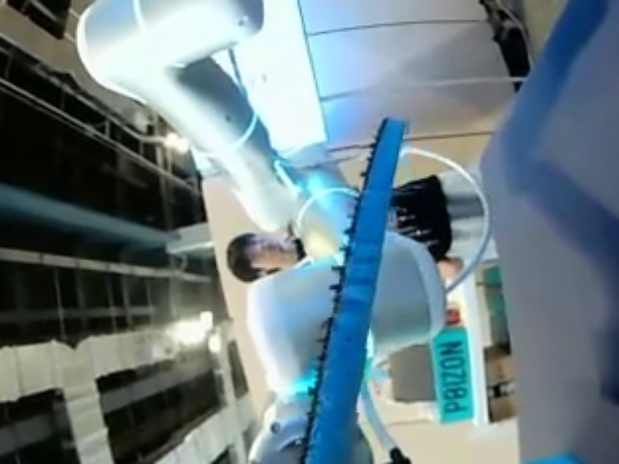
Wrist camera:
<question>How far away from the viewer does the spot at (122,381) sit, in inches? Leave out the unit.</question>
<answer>199.7</answer>
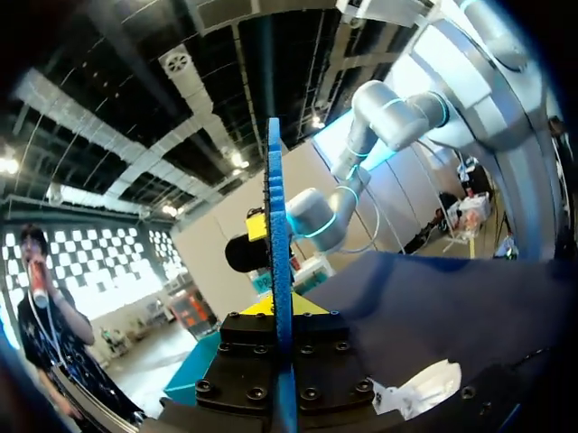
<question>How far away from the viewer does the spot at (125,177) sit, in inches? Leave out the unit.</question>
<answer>149.2</answer>
